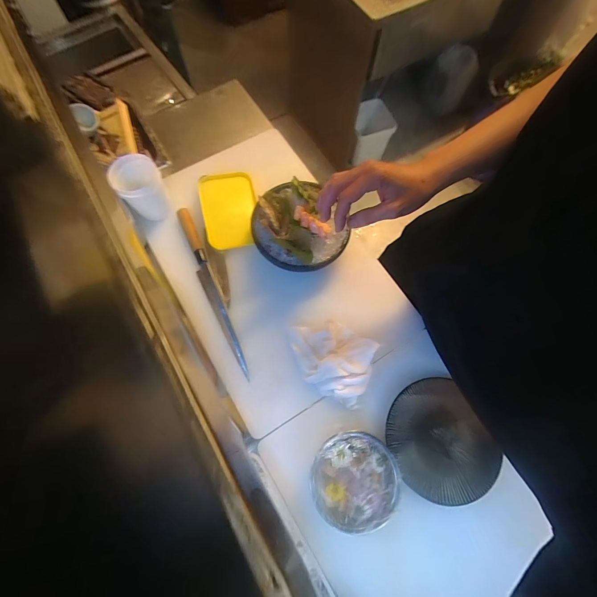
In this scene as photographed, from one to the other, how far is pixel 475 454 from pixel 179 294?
2.025ft

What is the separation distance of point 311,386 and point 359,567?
11.90 inches

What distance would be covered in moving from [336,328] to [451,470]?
0.307m

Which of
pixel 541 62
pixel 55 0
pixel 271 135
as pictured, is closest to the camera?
pixel 271 135

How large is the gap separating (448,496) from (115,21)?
1.577 metres

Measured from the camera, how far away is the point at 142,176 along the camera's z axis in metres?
0.643

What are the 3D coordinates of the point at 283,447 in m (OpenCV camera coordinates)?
(-0.027, 0.268, 0.555)

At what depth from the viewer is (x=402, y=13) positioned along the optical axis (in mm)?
1146

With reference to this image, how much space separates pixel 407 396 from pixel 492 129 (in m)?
0.428

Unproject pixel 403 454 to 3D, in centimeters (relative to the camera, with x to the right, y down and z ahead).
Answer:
(17.9, 26.6, 53.0)

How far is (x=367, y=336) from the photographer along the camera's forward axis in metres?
0.594

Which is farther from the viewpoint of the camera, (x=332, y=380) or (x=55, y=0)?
(x=55, y=0)

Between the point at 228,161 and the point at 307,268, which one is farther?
the point at 228,161

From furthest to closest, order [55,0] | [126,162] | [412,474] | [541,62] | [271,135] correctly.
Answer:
[541,62]
[55,0]
[271,135]
[126,162]
[412,474]

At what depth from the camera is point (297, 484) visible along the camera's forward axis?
1.786 feet

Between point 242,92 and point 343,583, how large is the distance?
1.066 m

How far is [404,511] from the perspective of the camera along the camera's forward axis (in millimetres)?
555

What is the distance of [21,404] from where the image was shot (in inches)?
15.52

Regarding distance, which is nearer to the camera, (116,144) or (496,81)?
(116,144)

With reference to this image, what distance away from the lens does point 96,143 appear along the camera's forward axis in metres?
0.647

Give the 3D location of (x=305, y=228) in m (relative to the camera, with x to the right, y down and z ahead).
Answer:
(0.014, -0.131, 0.580)

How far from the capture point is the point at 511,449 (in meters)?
0.406

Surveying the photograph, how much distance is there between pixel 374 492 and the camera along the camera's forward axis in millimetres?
485
